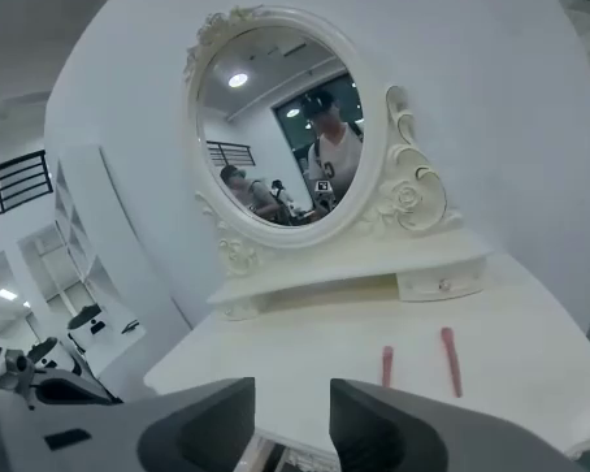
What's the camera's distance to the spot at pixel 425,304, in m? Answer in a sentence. It's 0.322 m away.
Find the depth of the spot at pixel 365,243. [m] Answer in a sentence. The spot at pixel 365,243 sits about 0.466 m away.
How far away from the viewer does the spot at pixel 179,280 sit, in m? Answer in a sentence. I'd estimate 0.926 m.
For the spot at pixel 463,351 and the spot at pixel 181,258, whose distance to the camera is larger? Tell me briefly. Farther: the spot at pixel 181,258
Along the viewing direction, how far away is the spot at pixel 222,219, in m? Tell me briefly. 0.604 m or so.
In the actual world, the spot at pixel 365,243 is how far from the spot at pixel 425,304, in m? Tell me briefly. Approximately 0.197 m.
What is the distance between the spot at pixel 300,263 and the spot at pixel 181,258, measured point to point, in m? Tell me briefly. Looks like 0.631 m.
